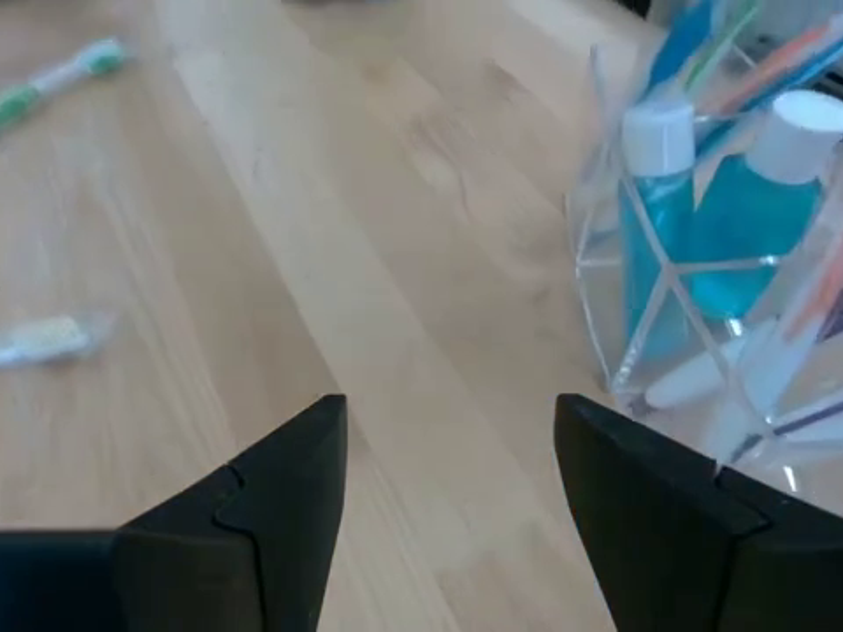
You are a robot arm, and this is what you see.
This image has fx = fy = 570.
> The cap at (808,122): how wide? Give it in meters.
Roughly 0.020 meters.
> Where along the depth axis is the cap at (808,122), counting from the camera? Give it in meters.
Roughly 0.159 meters.
